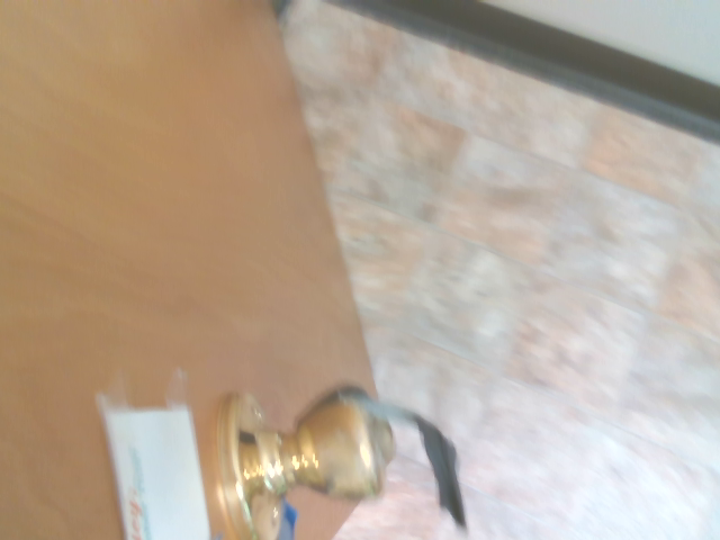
Question: From the camera, how far is the point at (500, 425), in feet?
Answer: It's 4.1 ft away.

Question: depth of the point at (519, 491)
In feet, please.
Answer: Roughly 4.0 ft.

Question: Where along the depth axis is the point at (594, 450), counting from the camera, in feet?
Answer: It's about 4.0 ft away.

Question: Estimate the camera's range to the point at (520, 374). In feet, please.
Answer: Roughly 4.1 ft.

Question: From the camera's point of view, is the point at (542, 487) more than 8.3 ft away? Return a boolean.
Answer: false

Question: Give me the direct distance from the point at (520, 374) to the point at (519, 491). In feet, please.
Answer: Around 0.7 ft.

Question: In this picture, how far from the camera is the point at (559, 360), in feet?
Answer: Close to 4.1 ft.

Question: Straight-line distance, the point at (500, 425) to the point at (615, 390), in feet?
Answer: I get 0.7 ft.

